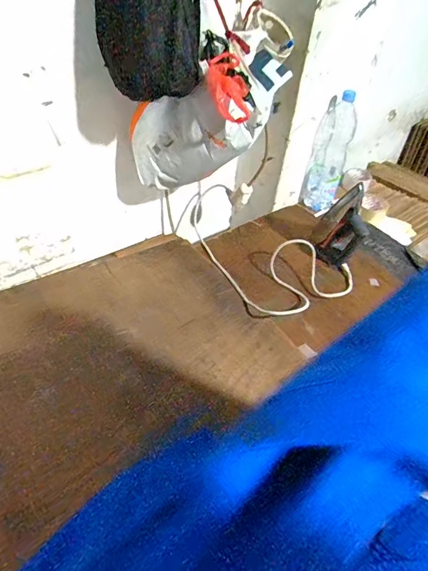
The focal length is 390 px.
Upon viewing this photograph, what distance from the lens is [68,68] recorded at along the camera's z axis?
0.743 m

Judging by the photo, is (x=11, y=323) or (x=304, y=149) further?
(x=304, y=149)

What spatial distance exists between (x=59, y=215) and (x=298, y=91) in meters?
0.646

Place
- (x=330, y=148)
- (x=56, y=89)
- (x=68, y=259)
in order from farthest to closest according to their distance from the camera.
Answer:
1. (x=330, y=148)
2. (x=68, y=259)
3. (x=56, y=89)

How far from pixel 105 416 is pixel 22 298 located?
356 millimetres

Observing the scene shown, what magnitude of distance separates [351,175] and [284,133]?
431mm

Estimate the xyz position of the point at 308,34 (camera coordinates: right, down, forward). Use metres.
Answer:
(0.209, -0.555, 0.861)

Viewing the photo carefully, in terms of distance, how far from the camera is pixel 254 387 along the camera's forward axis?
0.767 m

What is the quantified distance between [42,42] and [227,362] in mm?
691

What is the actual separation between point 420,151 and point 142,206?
1.425 metres

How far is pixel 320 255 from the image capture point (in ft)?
3.365

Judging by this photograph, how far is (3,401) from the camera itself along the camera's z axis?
700 mm

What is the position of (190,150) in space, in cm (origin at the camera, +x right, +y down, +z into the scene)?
(-4.7, -27.0, 78.0)

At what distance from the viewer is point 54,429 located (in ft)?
2.259

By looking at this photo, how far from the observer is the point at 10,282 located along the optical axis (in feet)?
3.104

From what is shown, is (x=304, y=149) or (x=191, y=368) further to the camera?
(x=304, y=149)

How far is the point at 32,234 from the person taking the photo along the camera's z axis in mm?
913

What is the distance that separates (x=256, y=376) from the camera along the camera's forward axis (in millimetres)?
785

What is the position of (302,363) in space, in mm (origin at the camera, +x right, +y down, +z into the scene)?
(185, 164, 817)

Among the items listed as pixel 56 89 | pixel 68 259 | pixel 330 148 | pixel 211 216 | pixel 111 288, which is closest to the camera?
pixel 56 89

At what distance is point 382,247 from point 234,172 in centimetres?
49.3

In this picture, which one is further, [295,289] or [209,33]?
[295,289]

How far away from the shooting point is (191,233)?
1.217 metres
